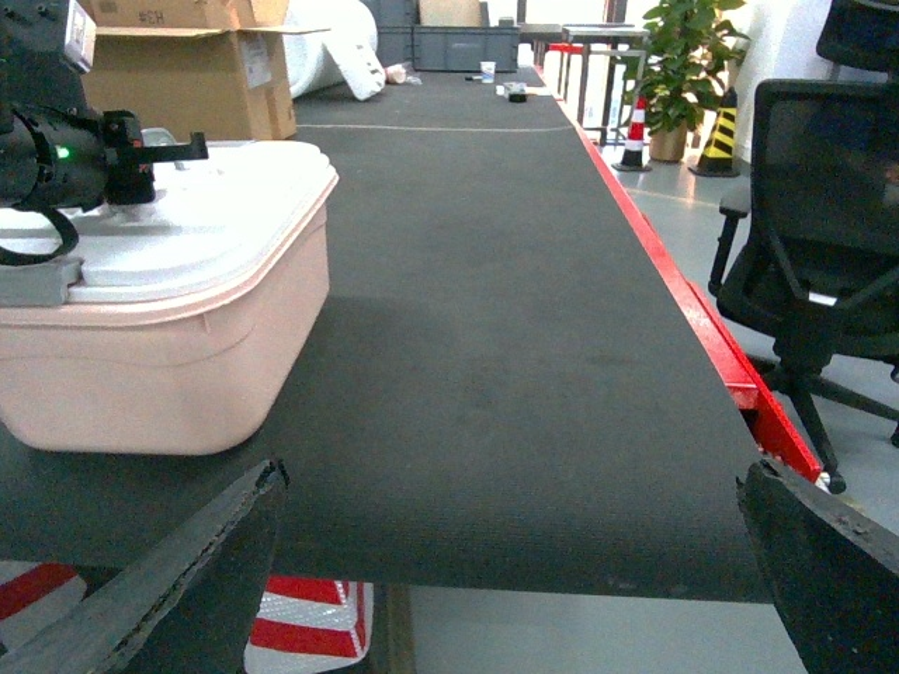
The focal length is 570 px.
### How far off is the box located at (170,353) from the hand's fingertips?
It's 309 mm.

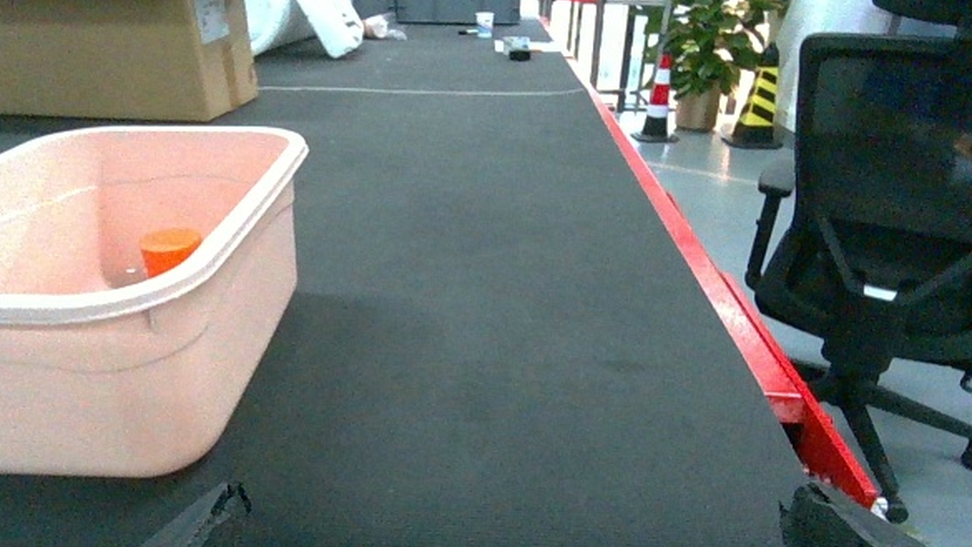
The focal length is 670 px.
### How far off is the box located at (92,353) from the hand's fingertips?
It's 313 mm.

